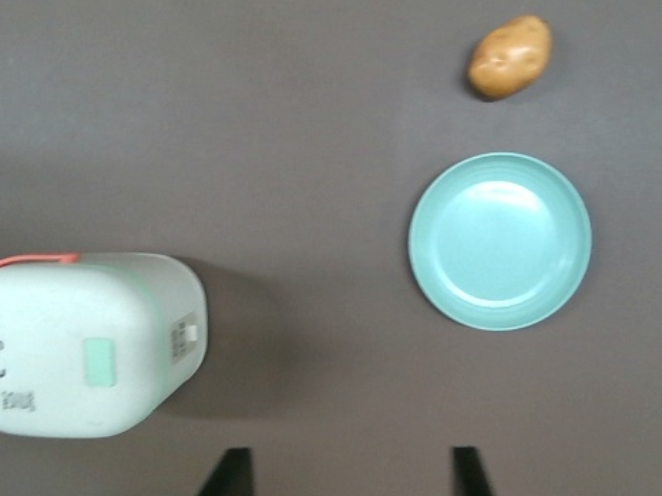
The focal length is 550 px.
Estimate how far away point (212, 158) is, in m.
0.635
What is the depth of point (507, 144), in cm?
61.5
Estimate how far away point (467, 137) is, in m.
0.617
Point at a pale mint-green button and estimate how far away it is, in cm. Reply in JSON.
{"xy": [97, 348], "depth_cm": 48.1}
